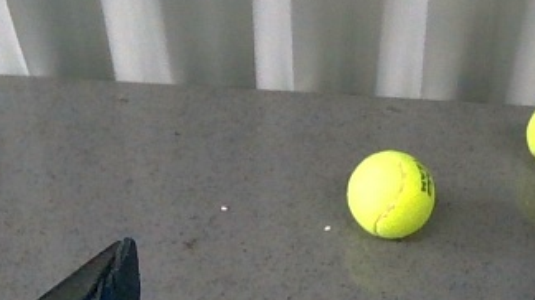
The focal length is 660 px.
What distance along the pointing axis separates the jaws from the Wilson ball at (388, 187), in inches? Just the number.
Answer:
12.7
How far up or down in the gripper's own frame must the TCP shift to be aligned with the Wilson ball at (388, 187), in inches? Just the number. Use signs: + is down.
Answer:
8.3
